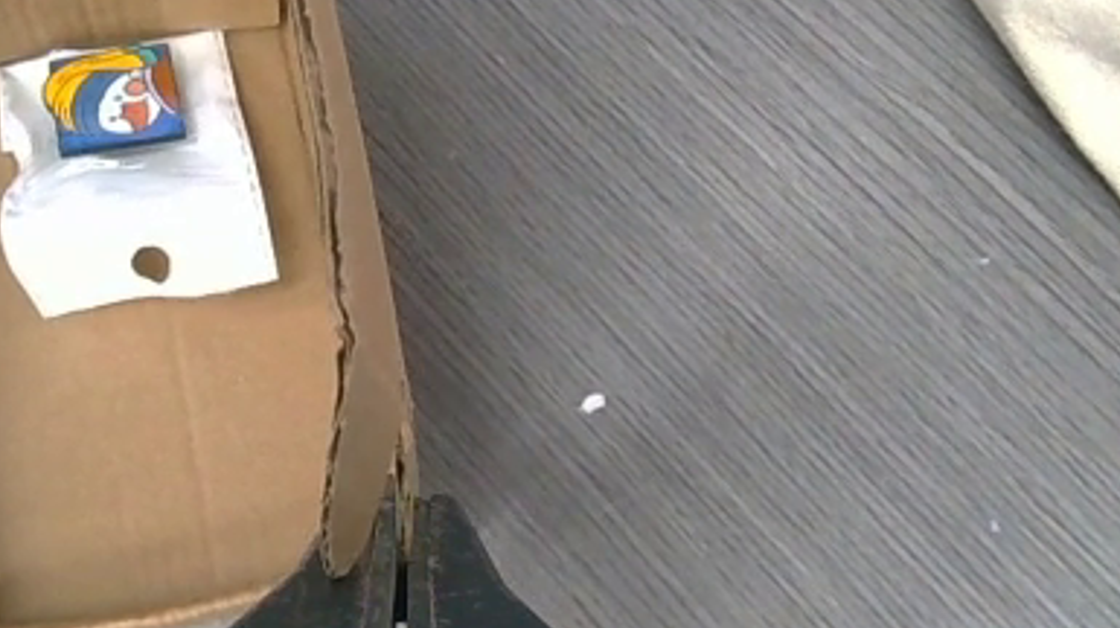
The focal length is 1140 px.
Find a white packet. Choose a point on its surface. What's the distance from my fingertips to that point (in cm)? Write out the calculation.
Where the fingertips would meet: pixel (402, 511), depth ≈ 14.9 cm
White packet: pixel (164, 216), depth ≈ 22.2 cm
Ahead = object depth − fingertip depth = 22.2 − 14.9 = 7.3 cm
Right of the fingertips ≈ -4.8 cm
Down from the fingertips ≈ -4.9 cm
Straight-line distance = √(ahead² + right² + down²) = √(7.3² + (-4.8)² + (-4.9)²) = 10.0 cm
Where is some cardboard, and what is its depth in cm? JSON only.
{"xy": [123, 469], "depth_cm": 22.2}
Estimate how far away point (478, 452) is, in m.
0.238
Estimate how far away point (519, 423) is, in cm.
23.7
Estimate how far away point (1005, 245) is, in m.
0.229
